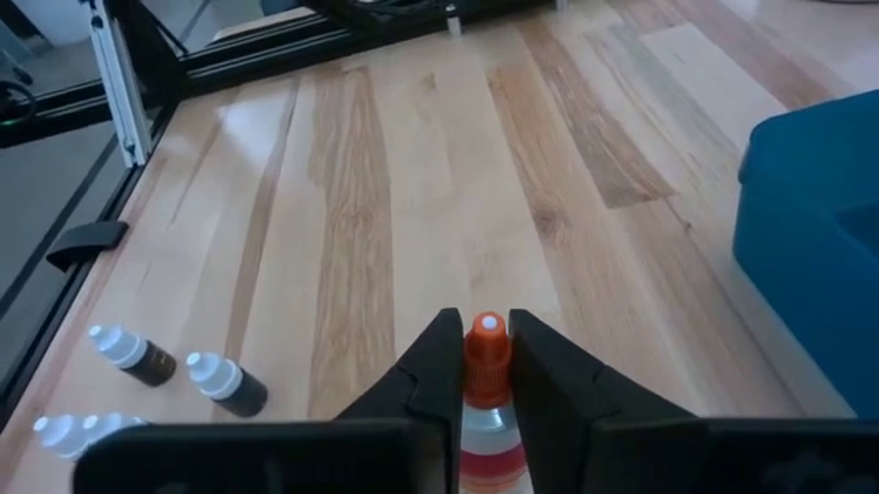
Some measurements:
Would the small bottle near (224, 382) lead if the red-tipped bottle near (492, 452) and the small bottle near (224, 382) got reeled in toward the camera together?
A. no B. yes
A. no
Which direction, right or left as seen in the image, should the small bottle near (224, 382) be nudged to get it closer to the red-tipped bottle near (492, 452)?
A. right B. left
A. right
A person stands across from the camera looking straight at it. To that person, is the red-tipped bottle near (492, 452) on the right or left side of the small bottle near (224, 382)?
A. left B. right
A. left
